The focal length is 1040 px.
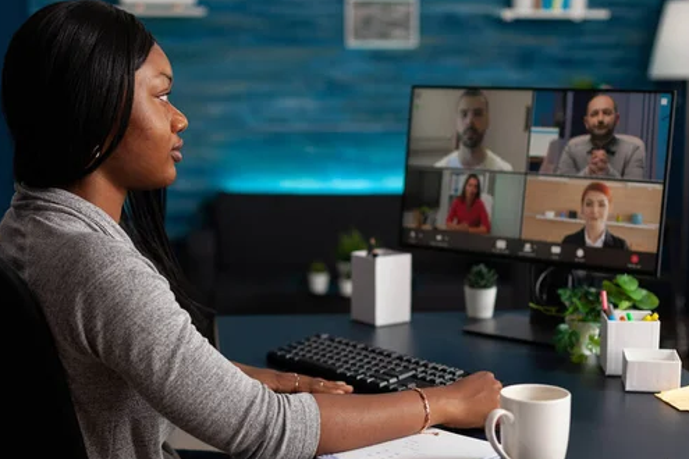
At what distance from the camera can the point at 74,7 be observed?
1.34 metres

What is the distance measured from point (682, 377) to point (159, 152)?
0.93 m

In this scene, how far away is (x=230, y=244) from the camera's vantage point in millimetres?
4818

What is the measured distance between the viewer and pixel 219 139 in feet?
16.8

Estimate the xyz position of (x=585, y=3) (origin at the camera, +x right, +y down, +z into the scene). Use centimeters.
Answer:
(120, -112, 517)

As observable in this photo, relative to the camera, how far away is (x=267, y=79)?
5129 millimetres

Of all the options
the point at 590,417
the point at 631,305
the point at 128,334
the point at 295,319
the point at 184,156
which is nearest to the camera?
the point at 128,334

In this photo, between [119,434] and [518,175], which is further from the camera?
[518,175]

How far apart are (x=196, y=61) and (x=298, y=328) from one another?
3137 millimetres

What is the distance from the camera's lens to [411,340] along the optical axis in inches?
80.2

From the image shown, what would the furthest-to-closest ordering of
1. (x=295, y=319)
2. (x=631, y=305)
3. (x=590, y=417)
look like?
1. (x=295, y=319)
2. (x=631, y=305)
3. (x=590, y=417)

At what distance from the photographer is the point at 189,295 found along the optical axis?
1825mm

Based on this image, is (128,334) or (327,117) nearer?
(128,334)

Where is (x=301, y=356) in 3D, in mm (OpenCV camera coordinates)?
(-76, 224, 1822)

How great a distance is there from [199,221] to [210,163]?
0.29m

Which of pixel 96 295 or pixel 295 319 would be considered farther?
pixel 295 319

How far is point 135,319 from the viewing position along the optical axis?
122 centimetres

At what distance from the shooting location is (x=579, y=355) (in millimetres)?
1822

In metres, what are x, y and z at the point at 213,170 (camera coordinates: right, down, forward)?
(-0.65, -0.29, 5.12)

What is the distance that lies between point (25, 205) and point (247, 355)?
25.8 inches

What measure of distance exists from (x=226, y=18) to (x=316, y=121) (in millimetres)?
667

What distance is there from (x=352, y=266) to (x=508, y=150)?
0.41 metres

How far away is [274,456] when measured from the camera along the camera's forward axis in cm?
129
